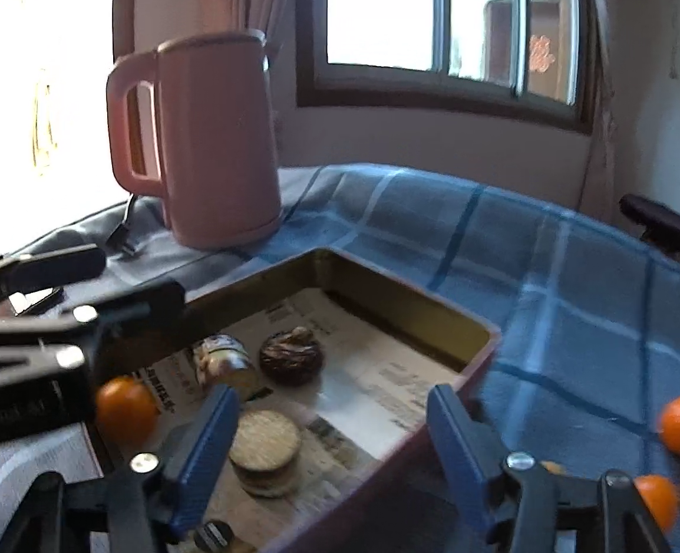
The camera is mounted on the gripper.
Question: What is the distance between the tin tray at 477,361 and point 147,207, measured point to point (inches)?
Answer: 17.0 in

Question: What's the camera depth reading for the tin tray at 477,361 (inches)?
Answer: 6.4 in

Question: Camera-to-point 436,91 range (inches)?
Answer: 48.6 in

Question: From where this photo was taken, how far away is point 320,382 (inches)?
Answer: 8.3 in

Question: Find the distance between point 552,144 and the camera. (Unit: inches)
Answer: 64.6 in

